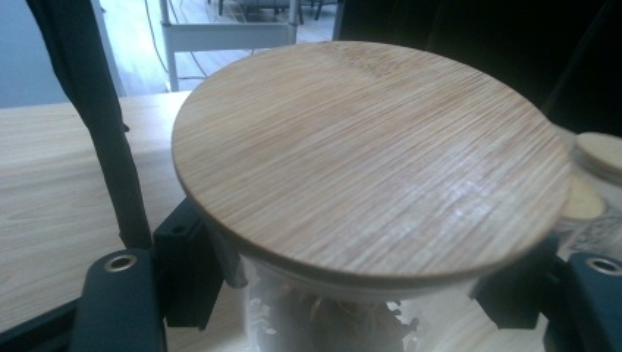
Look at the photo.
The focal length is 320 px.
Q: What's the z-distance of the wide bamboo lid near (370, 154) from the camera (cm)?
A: Maybe 6.4 centimeters.
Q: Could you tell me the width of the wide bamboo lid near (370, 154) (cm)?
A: It measures about 7.6 centimeters.
